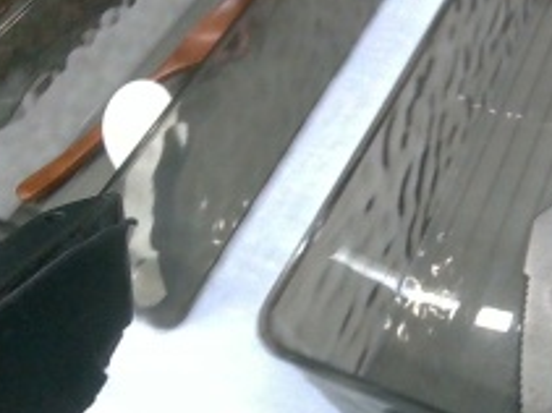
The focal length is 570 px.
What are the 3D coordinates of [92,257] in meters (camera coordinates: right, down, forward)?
(-0.024, 0.007, 0.078)

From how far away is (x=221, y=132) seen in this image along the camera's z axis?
0.805 feet

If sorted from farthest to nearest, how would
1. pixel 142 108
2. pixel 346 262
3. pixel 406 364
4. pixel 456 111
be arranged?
1. pixel 142 108
2. pixel 456 111
3. pixel 406 364
4. pixel 346 262

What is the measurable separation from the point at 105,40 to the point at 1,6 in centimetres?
7.7

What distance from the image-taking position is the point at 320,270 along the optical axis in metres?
0.17

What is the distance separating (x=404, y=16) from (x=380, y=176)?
0.17 m

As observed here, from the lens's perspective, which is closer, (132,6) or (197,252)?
(197,252)

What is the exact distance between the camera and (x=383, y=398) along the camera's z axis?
0.13 meters

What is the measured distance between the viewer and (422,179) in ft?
0.70

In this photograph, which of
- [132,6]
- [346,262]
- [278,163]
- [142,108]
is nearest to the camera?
[346,262]

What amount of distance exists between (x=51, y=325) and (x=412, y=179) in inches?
6.13

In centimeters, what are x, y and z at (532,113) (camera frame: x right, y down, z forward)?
(11.6, -4.2, 24.3)

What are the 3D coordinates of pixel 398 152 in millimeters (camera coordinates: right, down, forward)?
(42, -18, 190)

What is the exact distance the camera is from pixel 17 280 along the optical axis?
6.7cm

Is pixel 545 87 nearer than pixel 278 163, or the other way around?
pixel 545 87

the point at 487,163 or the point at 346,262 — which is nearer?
the point at 346,262

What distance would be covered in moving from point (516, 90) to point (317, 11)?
0.345ft

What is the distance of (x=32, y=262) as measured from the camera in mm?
70

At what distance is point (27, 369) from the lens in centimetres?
6.7

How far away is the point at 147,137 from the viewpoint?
0.21 metres

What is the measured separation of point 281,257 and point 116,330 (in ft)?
0.56

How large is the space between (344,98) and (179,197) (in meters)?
0.11

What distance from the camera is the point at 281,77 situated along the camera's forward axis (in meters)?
0.27
